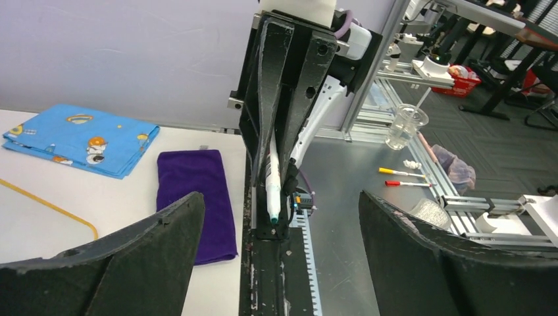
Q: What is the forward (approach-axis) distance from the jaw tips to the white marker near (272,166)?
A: ~4.3 centimetres
